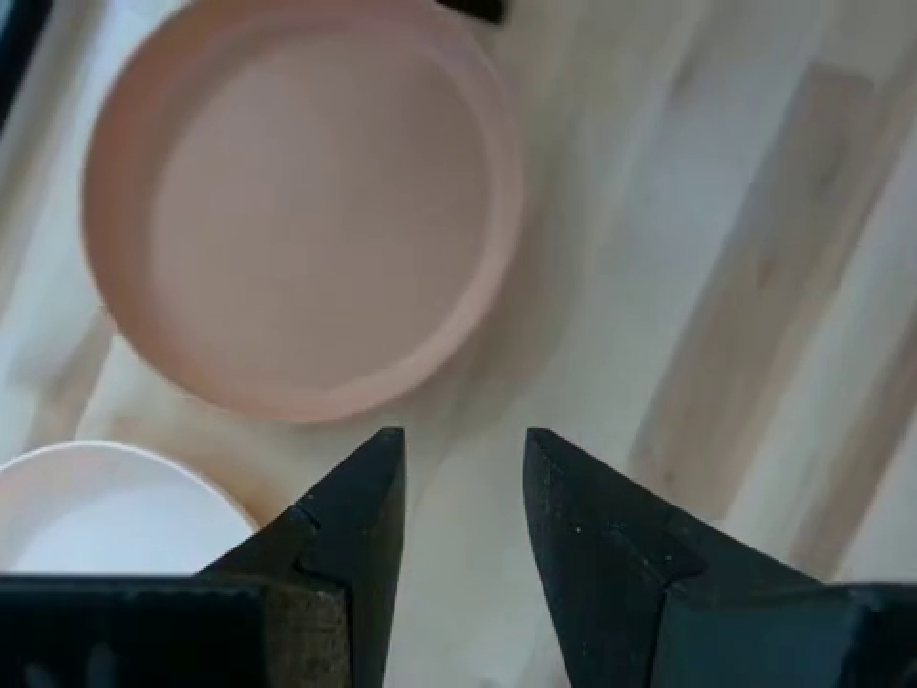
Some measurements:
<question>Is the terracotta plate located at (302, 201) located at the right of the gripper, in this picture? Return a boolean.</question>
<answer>False</answer>
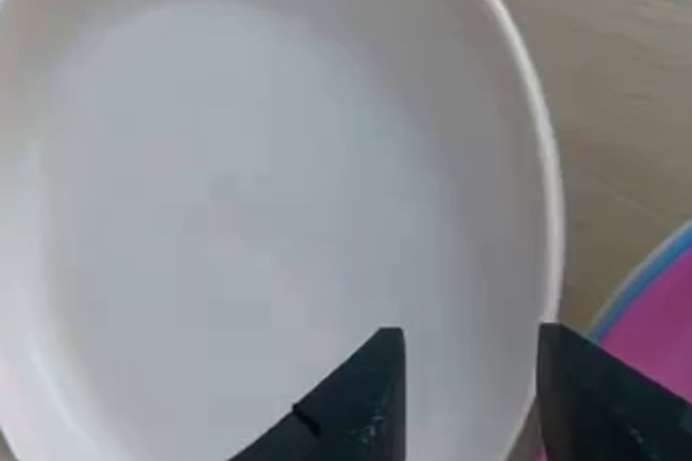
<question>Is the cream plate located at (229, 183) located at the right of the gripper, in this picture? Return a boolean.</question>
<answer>False</answer>
